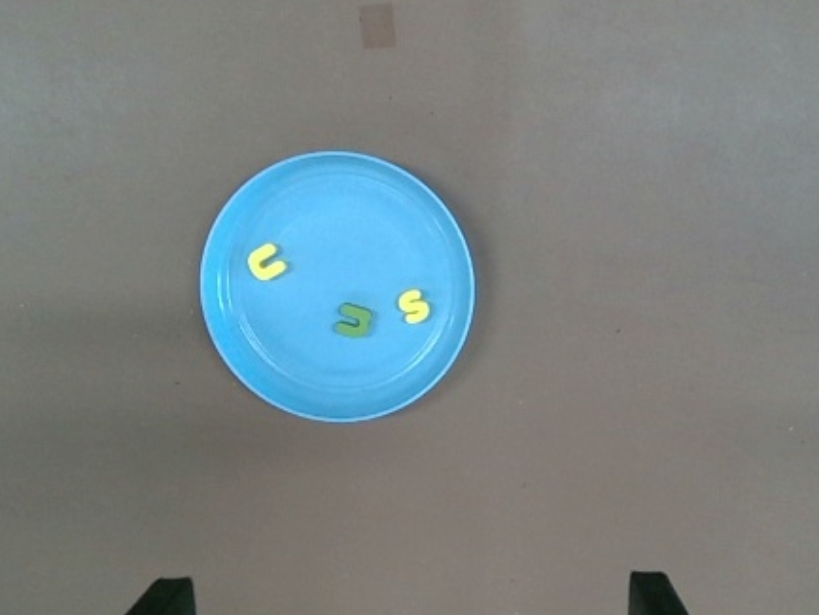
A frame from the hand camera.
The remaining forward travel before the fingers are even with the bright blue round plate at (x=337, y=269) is 39.0 centimeters.
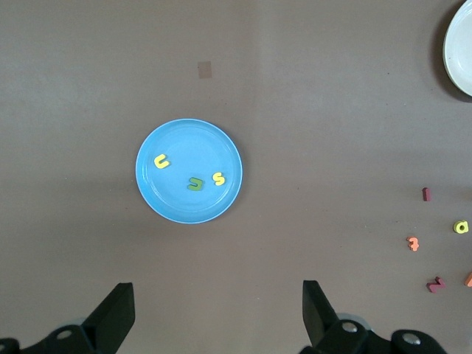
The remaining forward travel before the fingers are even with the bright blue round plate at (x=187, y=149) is 38.8 centimeters.
